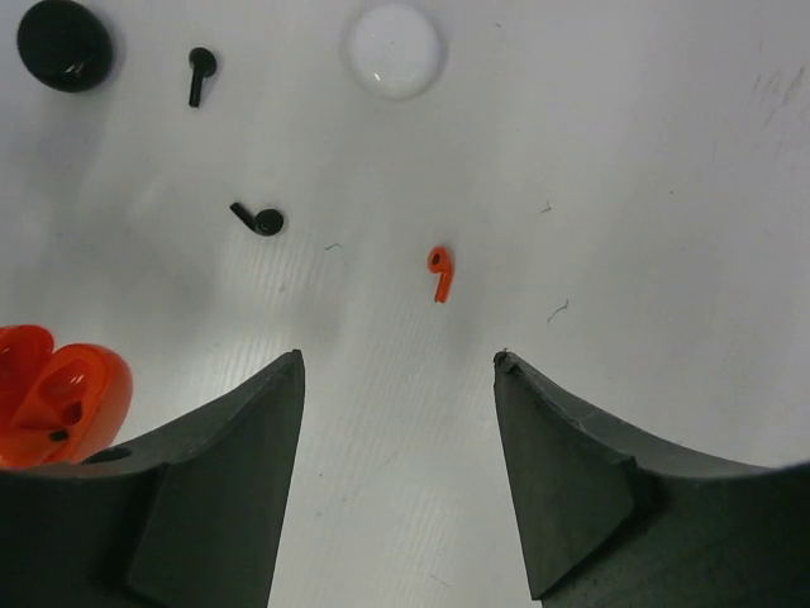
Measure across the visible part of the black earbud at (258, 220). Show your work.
Physical size: about 2.6 cm
Edge pixels: (239, 217), (282, 225)
Size in pixels = sqrt((282 - 239)^2 + (225 - 217)^2) = 44 px
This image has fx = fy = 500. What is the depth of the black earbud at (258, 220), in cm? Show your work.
Depth = focal length * physical size / size in pixels = 500 * 2.6 / 44 = 29.5 cm
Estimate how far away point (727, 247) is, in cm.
27.9
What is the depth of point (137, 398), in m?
0.298
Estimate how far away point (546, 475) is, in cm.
9.7
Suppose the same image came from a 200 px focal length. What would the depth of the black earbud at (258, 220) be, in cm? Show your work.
Depth = focal length * physical size / size in pixels = 200 * 2.6 / 44 = 11.8 cm
